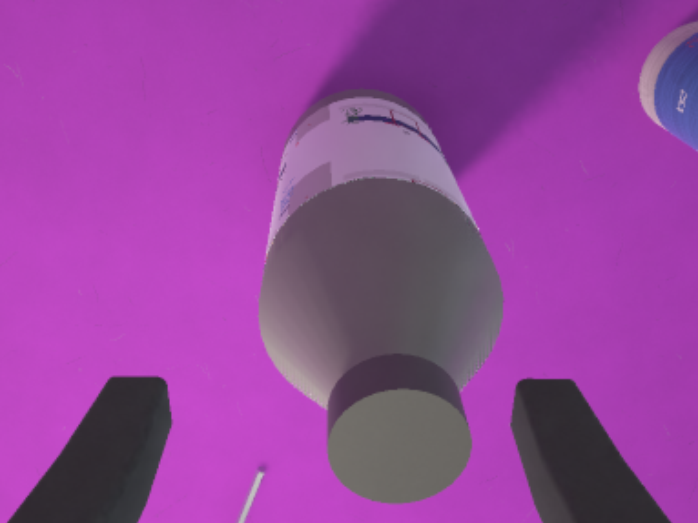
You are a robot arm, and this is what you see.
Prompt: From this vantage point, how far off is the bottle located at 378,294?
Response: 6.9 in

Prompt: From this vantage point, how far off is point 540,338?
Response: 14.1 in

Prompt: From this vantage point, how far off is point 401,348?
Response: 6.5 in

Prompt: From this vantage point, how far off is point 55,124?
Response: 12.1 in

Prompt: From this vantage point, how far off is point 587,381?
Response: 14.6 in

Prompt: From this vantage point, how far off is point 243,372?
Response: 14.3 in

